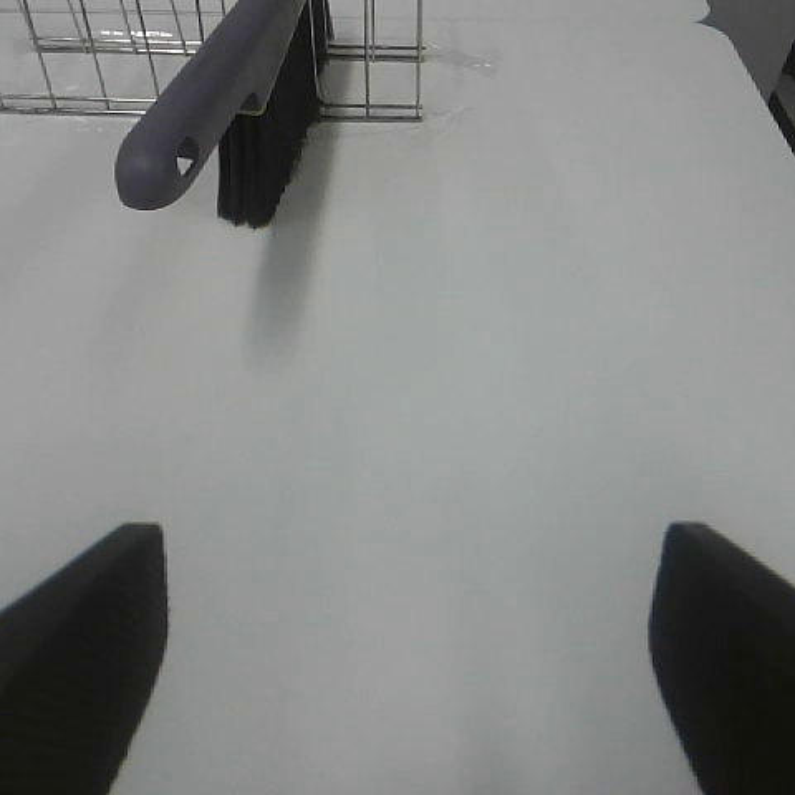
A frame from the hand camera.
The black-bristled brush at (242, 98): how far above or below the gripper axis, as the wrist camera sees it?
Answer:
Up: 5.1 centimetres.
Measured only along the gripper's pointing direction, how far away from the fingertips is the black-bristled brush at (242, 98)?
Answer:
31.0 centimetres.
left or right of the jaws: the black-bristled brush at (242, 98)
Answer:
Left.
